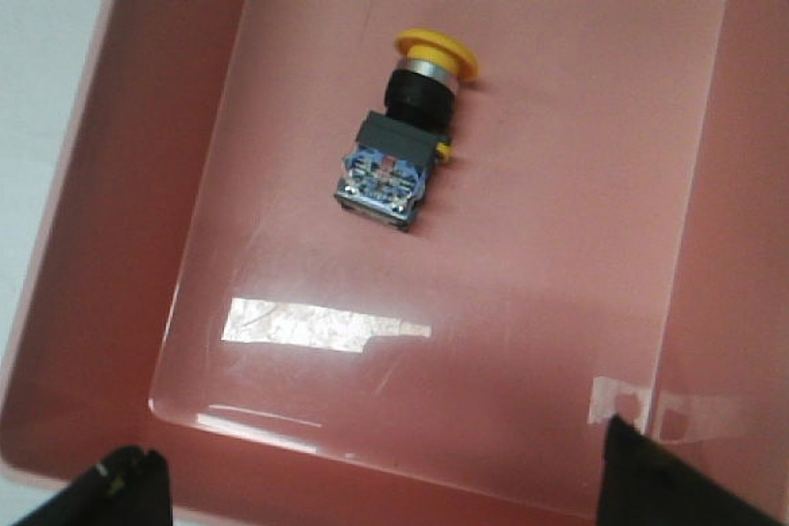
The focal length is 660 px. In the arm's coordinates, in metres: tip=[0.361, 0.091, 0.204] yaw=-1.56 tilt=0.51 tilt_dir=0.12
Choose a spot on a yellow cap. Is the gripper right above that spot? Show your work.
Yellow cap: at (429, 46)
Going straight down, the gripper lands at: (406, 439)
Gap right in the picture ≈ 0.016 m
Gap up in the picture ≈ 0.165 m
Picture right, in the arm's axes = (cos(yaw), sin(yaw)) = (cos(-1.56), sin(-1.56)) = (0.011, -1.000)
Picture up, in the arm's axes = (-sin(yaw), cos(yaw)) = (1.000, 0.011)
Move = gap right × picture right + gap up × picture up = 0.016 × (0.011, -1.000) + 0.165 × (1.000, 0.011) = (0.165, -0.014) m
Goal = tip + move = (0.361, 0.091) + (0.165, -0.014) = (0.526, 0.077) m
Length of the move = √(0.165² + (-0.014)²) = 0.166 m
Lined up (within 0.02 m)? 0.166 ≥ 0.02, so no
